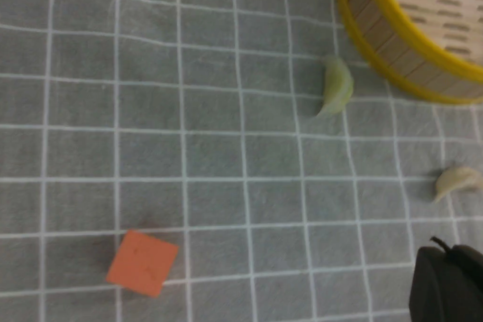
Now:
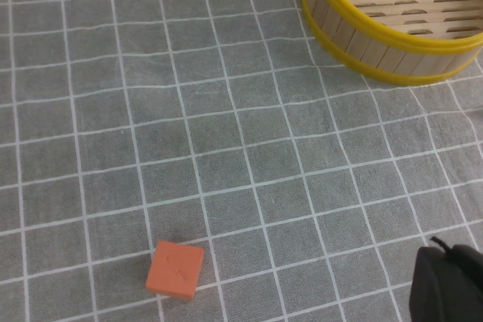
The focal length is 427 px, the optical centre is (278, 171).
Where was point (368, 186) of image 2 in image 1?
[369, 203]
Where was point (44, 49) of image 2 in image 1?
out of view
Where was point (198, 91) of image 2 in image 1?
[203, 58]
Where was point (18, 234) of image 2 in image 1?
out of view
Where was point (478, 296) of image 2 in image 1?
on the gripper
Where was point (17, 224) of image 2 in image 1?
out of view
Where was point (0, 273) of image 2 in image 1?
out of view
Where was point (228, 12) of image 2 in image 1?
out of view
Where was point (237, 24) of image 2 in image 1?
out of view
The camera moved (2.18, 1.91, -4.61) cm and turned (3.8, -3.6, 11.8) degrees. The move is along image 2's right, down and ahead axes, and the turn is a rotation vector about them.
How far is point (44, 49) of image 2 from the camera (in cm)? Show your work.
Same point in image 1: out of view, so can't triangulate
Depth ≈ 41.5 cm
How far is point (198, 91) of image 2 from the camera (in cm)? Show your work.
Same point in image 1: (203, 58)
Lens distortion: small
Corrected for the turn = (203, 58) rotated by (-3.8, 3.6, -11.8) degrees = (213, 103)
Parallax in x = 213 - 198 = 15 px
Pixels from centre = 213 - 278 = -65 px
Depth = (focal length × move right - pixels from centre × move ahead) / parallax = (427 × 2.18 - (-65) × (-4.61)) / 15 = (930.86 - 299.65) / 15 = 631.21 / 15 = 42.1 cm
